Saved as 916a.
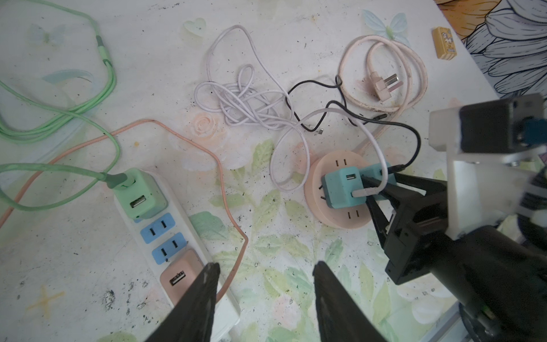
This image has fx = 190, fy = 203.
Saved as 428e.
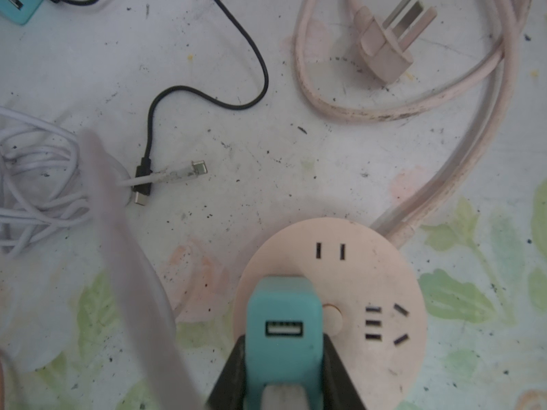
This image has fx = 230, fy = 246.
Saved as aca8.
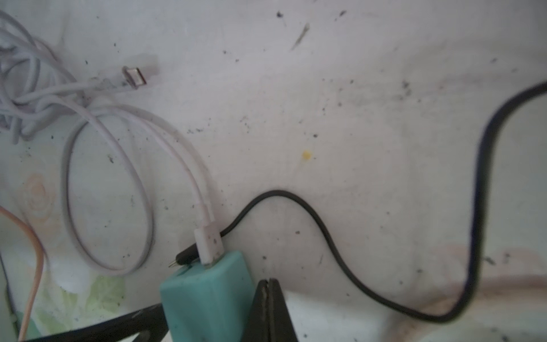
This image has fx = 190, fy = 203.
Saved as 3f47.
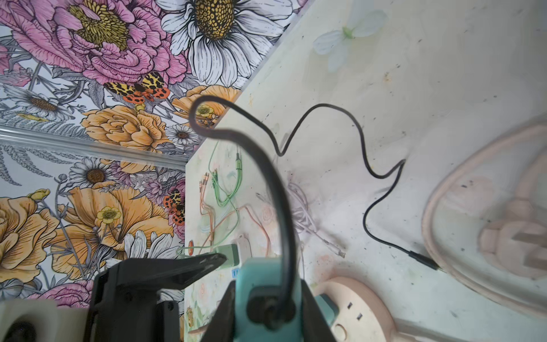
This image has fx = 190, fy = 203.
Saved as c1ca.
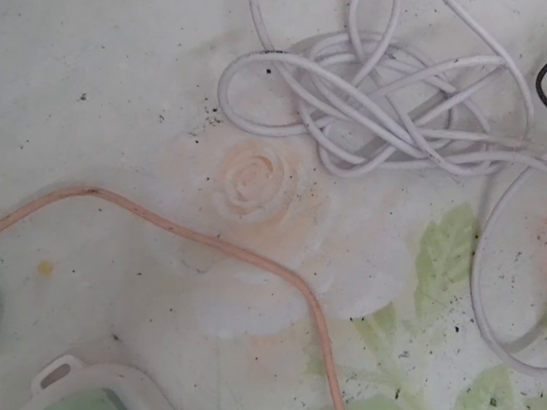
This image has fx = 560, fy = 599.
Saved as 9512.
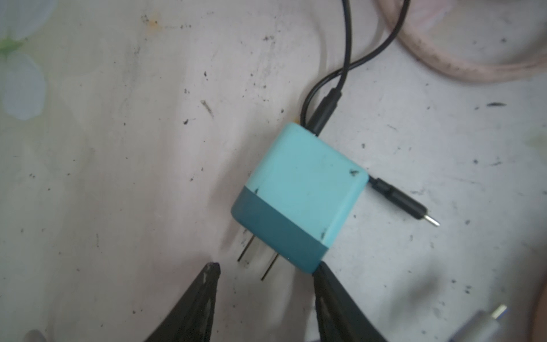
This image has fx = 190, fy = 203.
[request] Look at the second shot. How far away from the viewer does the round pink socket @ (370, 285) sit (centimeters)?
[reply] 11.2 cm.
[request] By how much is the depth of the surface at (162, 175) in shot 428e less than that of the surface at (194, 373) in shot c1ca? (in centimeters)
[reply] 8.7 cm.
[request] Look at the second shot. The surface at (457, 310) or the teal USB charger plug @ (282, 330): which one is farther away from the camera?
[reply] The surface at (457, 310).
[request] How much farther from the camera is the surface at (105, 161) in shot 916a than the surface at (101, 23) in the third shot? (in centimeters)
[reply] 11.7 cm.
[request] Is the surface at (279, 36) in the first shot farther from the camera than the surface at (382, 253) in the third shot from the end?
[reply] Yes.
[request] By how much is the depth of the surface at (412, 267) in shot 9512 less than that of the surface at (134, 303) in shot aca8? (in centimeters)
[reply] 3.6 cm.
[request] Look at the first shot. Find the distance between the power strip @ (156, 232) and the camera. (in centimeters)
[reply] 20.6 cm.
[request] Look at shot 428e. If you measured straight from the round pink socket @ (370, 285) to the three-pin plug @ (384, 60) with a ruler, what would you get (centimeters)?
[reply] 12.5 cm.
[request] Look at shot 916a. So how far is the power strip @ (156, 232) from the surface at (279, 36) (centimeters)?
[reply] 33.3 cm.
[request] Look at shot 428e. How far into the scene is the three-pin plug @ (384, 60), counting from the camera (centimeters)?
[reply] 14.1 cm.
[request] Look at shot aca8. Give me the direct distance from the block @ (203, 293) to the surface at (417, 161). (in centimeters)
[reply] 10.5 cm.
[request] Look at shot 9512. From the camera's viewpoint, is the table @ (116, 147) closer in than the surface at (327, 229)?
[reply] No.
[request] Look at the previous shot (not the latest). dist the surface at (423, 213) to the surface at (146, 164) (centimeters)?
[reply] 12.2 cm.
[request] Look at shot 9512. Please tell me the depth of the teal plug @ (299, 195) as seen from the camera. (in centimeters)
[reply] 7.7 cm.
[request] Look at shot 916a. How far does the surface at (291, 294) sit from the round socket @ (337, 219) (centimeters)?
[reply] 10.8 cm.
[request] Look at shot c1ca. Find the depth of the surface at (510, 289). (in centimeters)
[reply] 24.1 cm.
